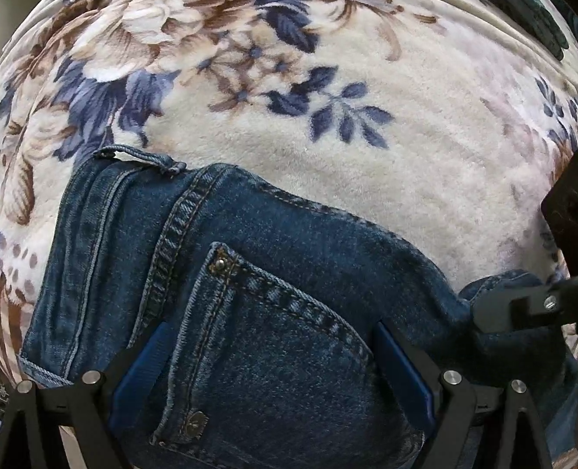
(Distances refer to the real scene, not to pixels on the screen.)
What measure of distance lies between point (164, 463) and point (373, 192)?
18.7cm

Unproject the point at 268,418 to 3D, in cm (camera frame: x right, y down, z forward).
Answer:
(-0.7, 7.8, 9.4)

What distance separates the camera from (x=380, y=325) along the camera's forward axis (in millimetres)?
104

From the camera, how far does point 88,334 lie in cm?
9.9

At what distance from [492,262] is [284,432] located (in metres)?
0.169

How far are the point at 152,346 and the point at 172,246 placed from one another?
0.042m

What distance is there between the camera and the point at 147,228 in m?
0.105

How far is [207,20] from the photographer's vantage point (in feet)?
0.521

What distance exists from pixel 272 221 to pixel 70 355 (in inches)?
5.07

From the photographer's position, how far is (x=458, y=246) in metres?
0.148

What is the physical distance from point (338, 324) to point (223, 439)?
75mm

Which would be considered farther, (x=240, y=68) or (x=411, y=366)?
(x=240, y=68)

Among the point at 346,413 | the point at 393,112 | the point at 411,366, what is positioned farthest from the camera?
the point at 393,112

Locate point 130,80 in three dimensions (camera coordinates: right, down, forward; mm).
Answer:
(-118, -121, 153)

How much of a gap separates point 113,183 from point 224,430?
0.128 m

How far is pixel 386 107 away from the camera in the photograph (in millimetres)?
153

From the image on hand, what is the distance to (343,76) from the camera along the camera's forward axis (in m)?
0.154

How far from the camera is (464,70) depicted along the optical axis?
0.161m

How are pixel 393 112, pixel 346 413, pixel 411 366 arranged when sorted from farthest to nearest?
1. pixel 393 112
2. pixel 346 413
3. pixel 411 366

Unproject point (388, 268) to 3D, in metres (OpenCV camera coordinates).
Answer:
(0.046, 0.015, 0.117)

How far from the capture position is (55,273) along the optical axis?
0.104m
